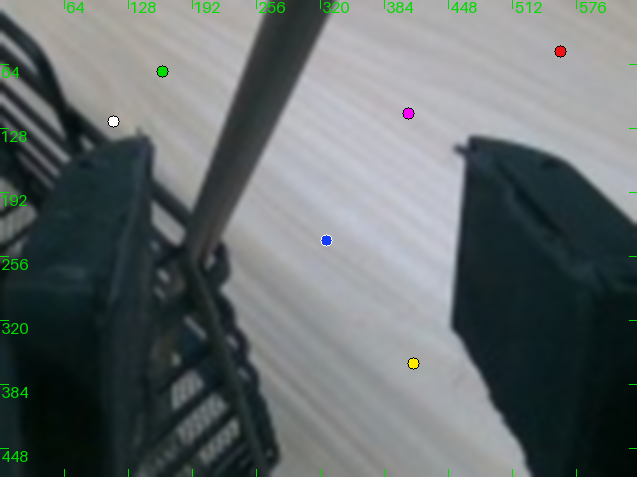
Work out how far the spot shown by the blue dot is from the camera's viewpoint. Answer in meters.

0.302 meters

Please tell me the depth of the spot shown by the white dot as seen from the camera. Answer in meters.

0.332 meters

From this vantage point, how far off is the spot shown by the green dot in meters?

0.343 meters

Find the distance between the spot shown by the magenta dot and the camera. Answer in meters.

0.327 meters

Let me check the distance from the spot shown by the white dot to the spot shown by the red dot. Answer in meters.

0.170 meters

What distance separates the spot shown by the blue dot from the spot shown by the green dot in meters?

0.100 meters

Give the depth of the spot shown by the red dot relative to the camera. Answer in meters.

0.339 meters

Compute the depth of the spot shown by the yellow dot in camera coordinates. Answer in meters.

0.279 meters

